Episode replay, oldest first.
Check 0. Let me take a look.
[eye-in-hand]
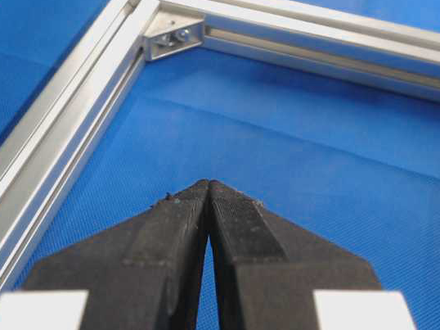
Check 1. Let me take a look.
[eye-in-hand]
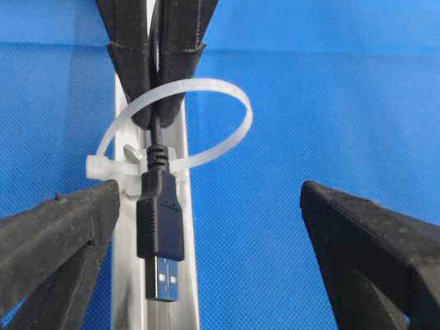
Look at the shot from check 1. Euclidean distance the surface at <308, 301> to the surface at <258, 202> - 0.047 meters
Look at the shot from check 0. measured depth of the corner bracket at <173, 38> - 0.315 meters
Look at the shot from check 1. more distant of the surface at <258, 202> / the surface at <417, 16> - the surface at <417, 16>
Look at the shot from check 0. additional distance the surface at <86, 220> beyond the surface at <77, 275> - 0.173 meters
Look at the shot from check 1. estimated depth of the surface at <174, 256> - 0.139 meters
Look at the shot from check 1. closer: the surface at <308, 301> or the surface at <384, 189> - the surface at <308, 301>
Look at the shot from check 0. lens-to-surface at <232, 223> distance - 0.100 meters
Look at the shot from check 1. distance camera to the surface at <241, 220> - 0.221 meters
